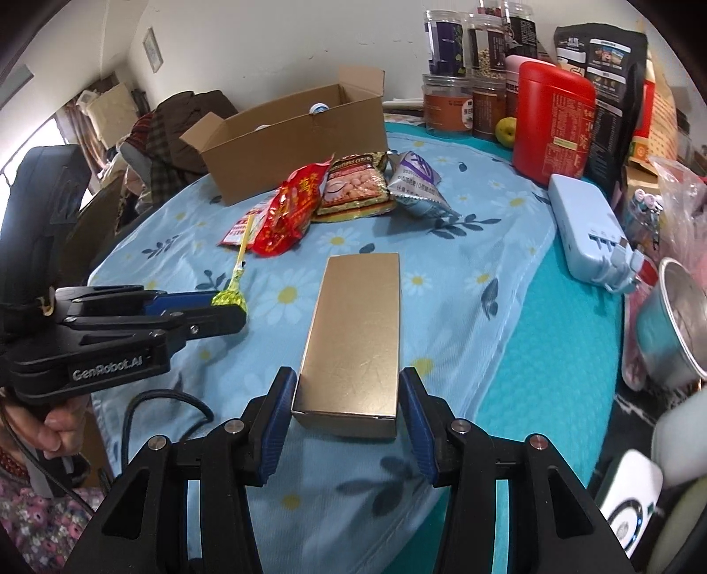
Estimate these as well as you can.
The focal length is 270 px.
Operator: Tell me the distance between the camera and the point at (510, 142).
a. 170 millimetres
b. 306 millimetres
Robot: b
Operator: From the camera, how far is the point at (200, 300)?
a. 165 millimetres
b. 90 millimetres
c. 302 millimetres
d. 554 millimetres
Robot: a
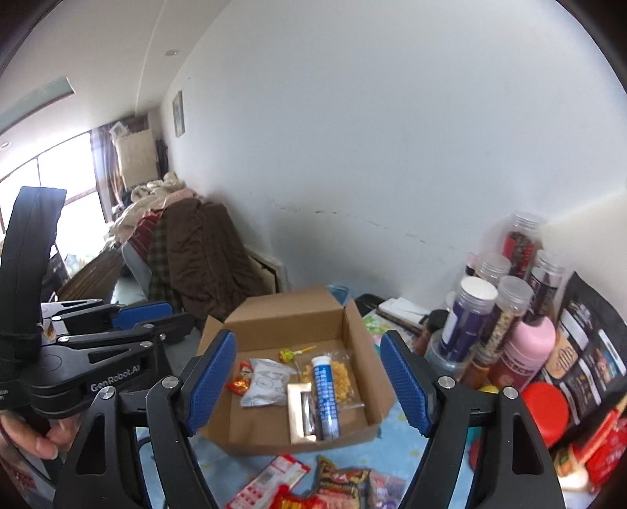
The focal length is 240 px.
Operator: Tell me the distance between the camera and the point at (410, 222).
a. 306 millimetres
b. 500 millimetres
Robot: b
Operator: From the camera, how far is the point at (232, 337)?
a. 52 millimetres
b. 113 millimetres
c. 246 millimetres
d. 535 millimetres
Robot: b
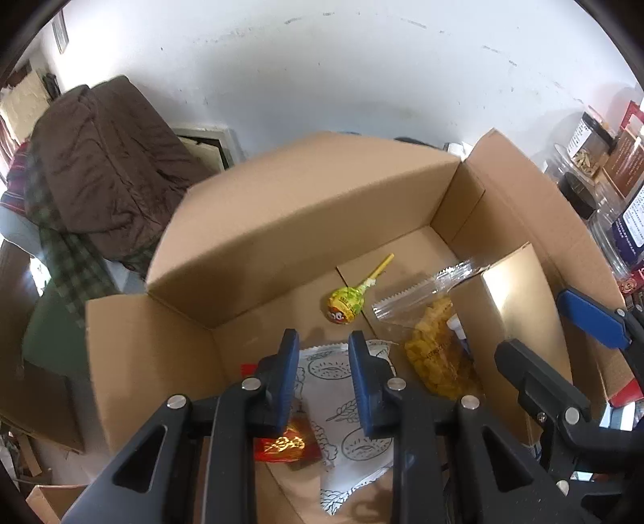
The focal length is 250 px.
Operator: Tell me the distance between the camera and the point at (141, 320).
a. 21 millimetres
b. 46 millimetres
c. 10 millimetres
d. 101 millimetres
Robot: d
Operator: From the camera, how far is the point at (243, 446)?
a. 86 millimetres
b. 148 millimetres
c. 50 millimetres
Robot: c
